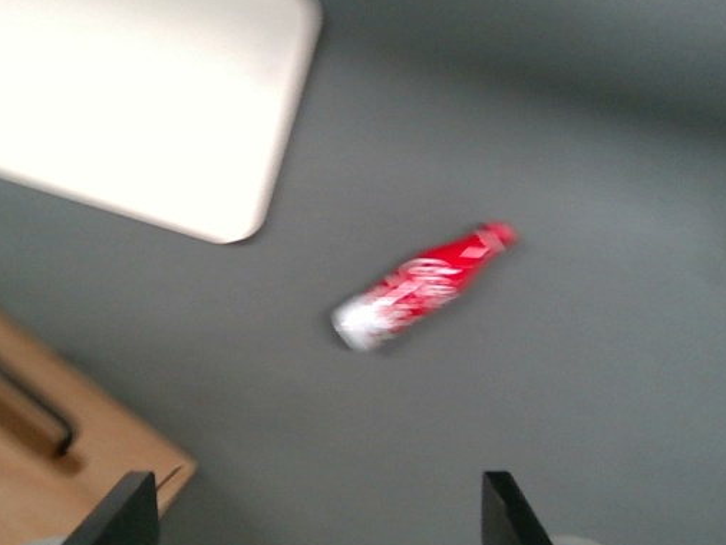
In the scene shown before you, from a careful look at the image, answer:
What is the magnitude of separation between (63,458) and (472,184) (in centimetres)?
47.7

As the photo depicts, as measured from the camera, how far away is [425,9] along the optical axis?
0.57m

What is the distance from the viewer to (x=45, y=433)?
1.624ft

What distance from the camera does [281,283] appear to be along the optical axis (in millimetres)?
599

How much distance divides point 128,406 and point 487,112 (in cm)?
51.0

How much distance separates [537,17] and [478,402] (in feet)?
1.31

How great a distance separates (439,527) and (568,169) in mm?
411

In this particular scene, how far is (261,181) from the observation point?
23.29 inches

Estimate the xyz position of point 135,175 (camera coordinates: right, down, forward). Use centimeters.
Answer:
(-24.8, -10.5, 59.8)

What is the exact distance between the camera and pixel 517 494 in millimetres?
123

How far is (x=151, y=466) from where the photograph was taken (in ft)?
1.87

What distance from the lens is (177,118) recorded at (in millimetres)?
590

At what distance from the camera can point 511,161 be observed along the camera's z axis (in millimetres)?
574

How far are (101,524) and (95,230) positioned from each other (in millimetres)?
558

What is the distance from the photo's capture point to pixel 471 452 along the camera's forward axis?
0.60 metres

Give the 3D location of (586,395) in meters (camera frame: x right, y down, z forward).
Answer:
(0.237, 0.131, 0.589)

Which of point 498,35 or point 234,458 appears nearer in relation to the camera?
point 498,35

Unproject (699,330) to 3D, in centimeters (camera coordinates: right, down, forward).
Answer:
(34.9, 6.1, 57.7)

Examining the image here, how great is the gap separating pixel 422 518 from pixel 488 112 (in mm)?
445

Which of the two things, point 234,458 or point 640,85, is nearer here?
point 640,85
